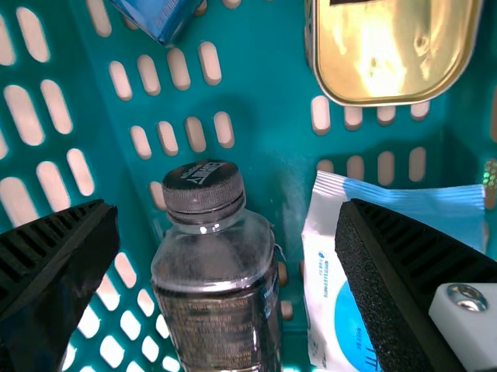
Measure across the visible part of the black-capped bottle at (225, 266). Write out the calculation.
Physical size ≈ 6.6 cm
Endpoints: (150, 270), (277, 264)
Size in pixels = √((277 − 150)² + (270 − 264)²) = 127 px
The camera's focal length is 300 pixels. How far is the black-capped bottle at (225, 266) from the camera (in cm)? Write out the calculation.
Distance = focal length × physical size / size in pixels = 300 × 6.6 / 127 = 15.6 cm
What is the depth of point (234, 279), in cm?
14.2
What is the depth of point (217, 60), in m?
0.16
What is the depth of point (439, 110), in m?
0.16
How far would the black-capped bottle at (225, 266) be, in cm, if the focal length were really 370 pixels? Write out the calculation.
Distance = focal length × physical size / size in pixels = 370 × 6.6 / 127 = 19.2 cm
